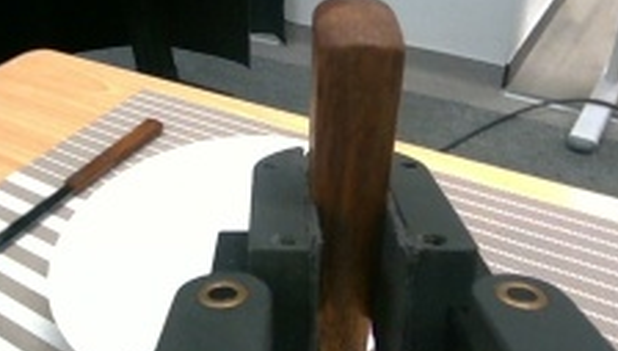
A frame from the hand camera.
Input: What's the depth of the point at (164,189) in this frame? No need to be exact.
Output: Approximately 40 cm.
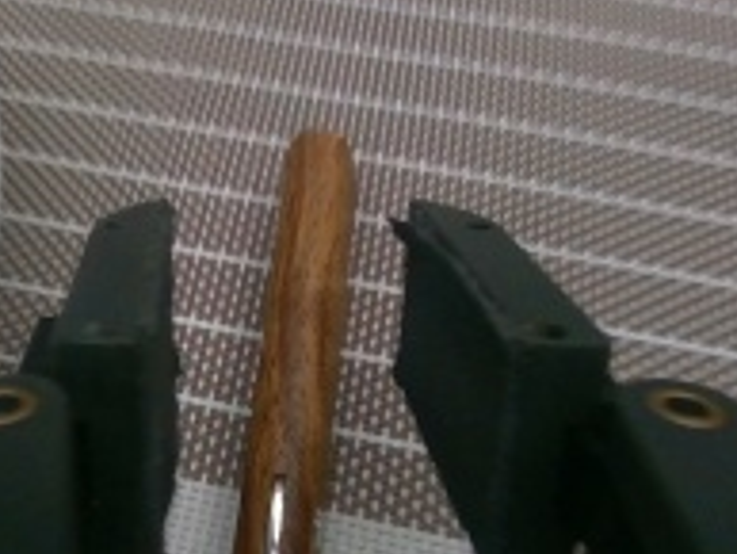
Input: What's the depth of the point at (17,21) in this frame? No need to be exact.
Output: Approximately 16 cm.
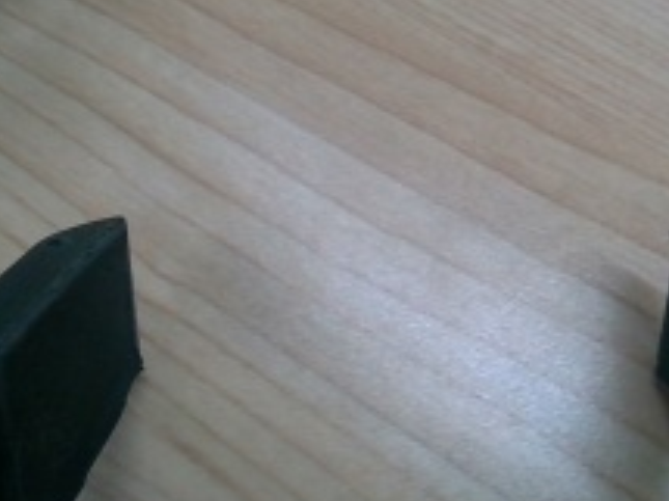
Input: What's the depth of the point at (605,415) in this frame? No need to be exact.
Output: Approximately 10 cm.
